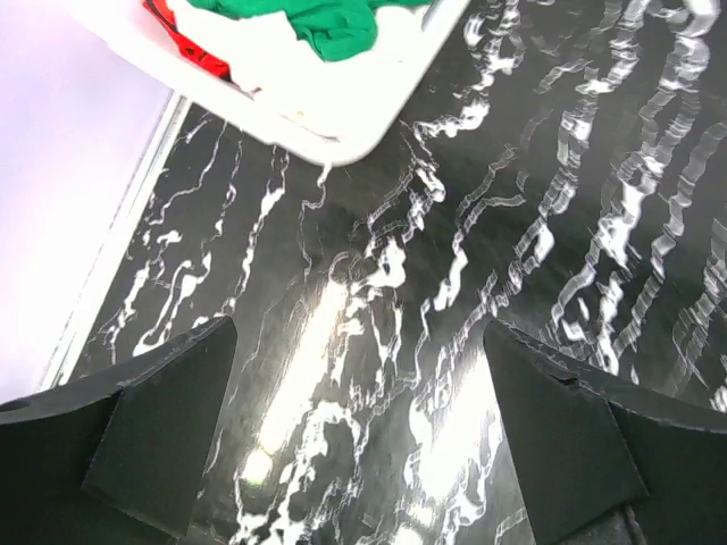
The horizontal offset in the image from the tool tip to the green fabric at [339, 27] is 1.9 cm to the left.
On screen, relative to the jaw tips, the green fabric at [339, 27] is higher.
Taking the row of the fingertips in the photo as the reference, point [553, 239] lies above it.
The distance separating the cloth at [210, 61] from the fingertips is 28.1 cm.
